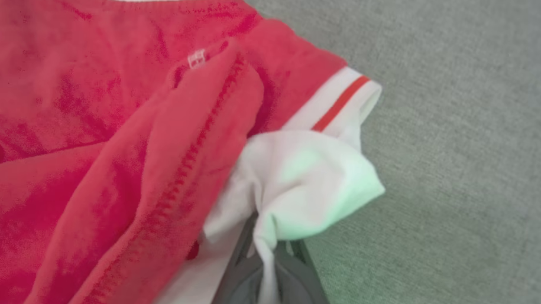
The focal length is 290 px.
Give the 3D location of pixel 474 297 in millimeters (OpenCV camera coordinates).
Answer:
(94, 67, 133)

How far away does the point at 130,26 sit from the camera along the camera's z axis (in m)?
0.130

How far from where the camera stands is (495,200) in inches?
5.49

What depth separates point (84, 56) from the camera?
0.129 m

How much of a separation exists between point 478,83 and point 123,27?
0.171 m

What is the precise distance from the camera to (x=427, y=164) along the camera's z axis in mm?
140

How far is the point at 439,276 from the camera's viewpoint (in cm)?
13.3

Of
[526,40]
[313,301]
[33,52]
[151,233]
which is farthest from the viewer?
[526,40]

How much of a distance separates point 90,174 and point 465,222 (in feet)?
0.527

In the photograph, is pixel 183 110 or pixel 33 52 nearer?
pixel 183 110

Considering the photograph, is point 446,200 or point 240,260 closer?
point 240,260

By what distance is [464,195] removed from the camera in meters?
0.139

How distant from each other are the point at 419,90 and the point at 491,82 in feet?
0.127

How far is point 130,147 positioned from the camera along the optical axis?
10.3cm

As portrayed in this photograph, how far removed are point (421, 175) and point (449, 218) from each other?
0.078ft

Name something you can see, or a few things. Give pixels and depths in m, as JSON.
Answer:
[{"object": "garment", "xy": [32, 133], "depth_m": 0.120}]

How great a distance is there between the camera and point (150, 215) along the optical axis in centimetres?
9.0

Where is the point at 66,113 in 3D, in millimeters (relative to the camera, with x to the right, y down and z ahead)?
(-87, -16, 122)
